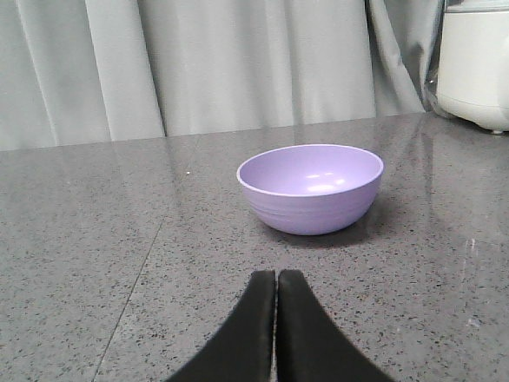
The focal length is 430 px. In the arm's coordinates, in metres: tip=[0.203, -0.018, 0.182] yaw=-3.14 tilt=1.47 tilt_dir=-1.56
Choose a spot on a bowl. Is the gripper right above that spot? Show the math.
Bowl: at (311, 187)
Spot straight below the gripper: below the image
Offset right in the image ~ 0.033 m
Offset up in the image ~ 0.310 m
Image right, in the arm's axes = (cos(yaw), sin(yaw)) = (cos(-3.14), sin(-3.14)) = (-1.000, -0.002)
Image up, in the arm's axes = (-sin(yaw), cos(yaw)) = (0.002, -1.000)
Move = offset right * image right + offset up * image up = 0.033 * (-1.000, -0.002) + 0.310 * (0.002, -1.000) = (-0.032, -0.310) m
Goal = tip + move = (0.203, -0.018) + (-0.032, -0.310) = (0.171, -0.328) m
Distance to move = sqrt((-0.032)**2 + (-0.310)**2) = 0.312 m
Lined up (within 0.02 m)? 0.312 >= 0.02, so no
